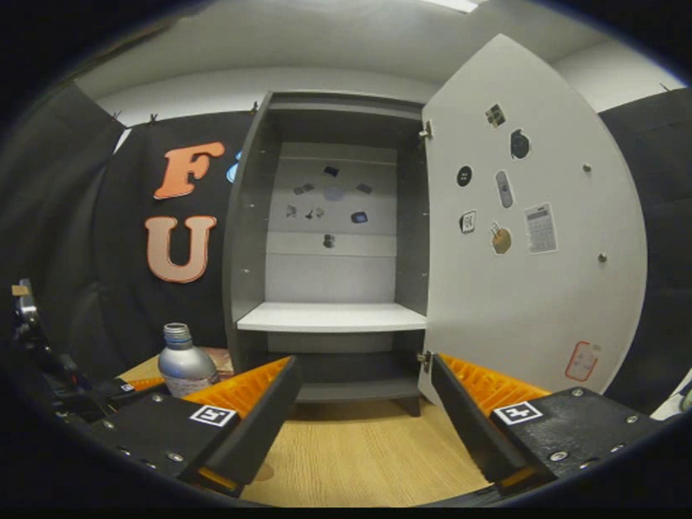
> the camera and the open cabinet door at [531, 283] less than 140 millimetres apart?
No
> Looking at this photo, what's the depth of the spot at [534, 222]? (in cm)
Approximately 22.2 centimetres.
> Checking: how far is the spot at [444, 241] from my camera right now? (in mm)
Its depth is about 415 millimetres.
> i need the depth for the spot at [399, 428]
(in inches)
17.2 inches or so.
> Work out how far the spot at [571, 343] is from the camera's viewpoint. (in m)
The camera is 0.164 metres from the spot at [571, 343].
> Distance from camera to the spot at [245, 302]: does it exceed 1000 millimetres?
No
